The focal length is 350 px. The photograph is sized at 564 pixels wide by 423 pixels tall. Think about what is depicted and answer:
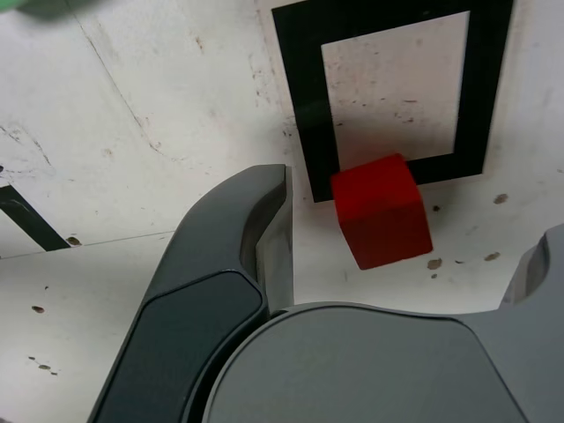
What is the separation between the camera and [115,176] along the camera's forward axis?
194 millimetres

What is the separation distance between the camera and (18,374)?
14.13 inches

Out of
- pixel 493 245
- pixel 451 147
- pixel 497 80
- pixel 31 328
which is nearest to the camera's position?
pixel 497 80

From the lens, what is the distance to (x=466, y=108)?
0.558 feet

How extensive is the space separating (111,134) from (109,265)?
0.111m

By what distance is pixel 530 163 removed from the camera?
19.2cm

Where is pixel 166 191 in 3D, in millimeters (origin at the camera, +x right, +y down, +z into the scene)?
(-66, -12, 202)

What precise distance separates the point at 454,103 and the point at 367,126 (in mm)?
43

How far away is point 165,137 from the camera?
0.178 m

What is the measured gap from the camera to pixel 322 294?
0.898 ft

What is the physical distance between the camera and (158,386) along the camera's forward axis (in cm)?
5.8

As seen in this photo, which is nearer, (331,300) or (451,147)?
(451,147)

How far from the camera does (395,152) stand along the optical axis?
7.35 inches

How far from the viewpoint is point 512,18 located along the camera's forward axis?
143 mm

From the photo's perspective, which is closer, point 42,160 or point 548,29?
point 548,29

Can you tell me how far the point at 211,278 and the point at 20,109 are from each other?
15.7cm

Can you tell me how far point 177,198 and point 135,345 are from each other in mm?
149

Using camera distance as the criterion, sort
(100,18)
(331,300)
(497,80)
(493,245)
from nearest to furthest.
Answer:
(100,18) → (497,80) → (493,245) → (331,300)

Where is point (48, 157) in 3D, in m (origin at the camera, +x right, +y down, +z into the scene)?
(-0.124, -0.030, 0.184)

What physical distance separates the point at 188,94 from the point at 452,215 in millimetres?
174

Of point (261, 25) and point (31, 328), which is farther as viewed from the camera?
point (31, 328)

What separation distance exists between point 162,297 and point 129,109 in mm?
126

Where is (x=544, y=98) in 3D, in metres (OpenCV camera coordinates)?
(0.130, -0.056, 0.167)
